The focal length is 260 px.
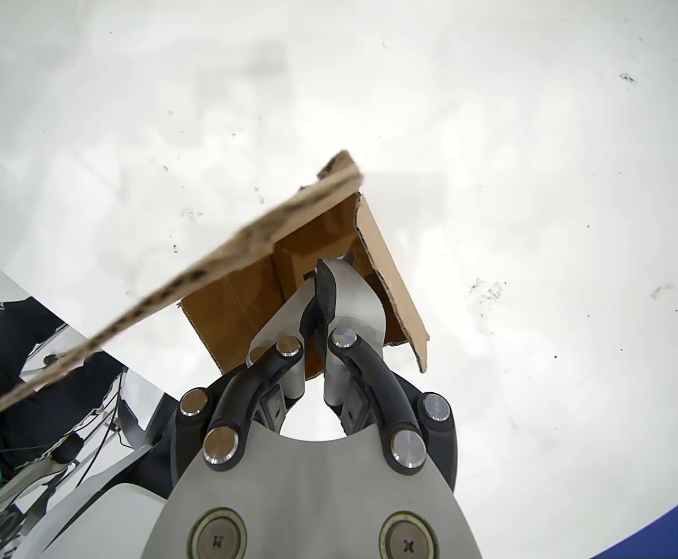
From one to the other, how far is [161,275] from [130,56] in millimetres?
174

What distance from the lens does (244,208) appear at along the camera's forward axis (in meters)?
0.203

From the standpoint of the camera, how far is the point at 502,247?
0.183 meters

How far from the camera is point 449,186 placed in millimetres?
176

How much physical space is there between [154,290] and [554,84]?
0.349 meters

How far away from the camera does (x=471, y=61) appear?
0.152 metres

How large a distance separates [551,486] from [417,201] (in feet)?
1.084

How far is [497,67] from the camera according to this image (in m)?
0.150

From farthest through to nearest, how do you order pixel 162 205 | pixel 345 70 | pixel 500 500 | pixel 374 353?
1. pixel 500 500
2. pixel 162 205
3. pixel 345 70
4. pixel 374 353

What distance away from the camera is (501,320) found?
198 mm

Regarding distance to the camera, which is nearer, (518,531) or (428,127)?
(428,127)

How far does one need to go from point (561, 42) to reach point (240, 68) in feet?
0.708

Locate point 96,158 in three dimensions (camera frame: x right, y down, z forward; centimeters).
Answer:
(-19.0, -10.0, 20.5)

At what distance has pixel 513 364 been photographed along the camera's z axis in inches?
8.18

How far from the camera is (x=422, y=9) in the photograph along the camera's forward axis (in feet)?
0.481

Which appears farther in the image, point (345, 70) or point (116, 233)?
point (116, 233)

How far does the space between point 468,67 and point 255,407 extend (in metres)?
0.223

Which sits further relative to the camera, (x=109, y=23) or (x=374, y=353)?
(x=109, y=23)

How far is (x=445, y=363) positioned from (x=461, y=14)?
0.256 metres

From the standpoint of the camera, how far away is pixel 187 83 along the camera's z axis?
0.587 ft

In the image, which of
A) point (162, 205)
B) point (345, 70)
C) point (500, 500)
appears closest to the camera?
point (345, 70)

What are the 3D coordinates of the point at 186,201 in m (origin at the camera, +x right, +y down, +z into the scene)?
(-0.112, -0.061, 0.207)

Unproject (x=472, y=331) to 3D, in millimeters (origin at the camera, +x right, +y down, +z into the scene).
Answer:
(123, 46, 205)
